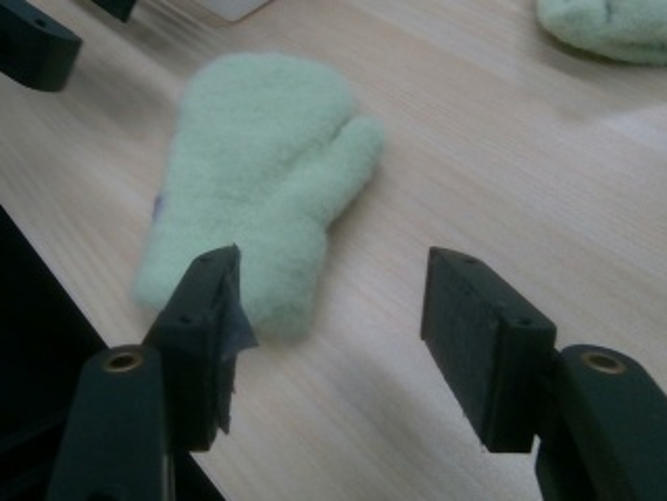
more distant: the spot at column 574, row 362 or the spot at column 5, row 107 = spot at column 5, row 107
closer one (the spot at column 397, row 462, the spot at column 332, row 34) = spot at column 397, row 462
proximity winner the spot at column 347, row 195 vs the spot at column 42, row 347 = spot at column 347, row 195
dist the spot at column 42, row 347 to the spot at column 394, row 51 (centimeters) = 23.2
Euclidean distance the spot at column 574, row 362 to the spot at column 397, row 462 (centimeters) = 7.5
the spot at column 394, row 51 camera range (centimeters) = 21.5
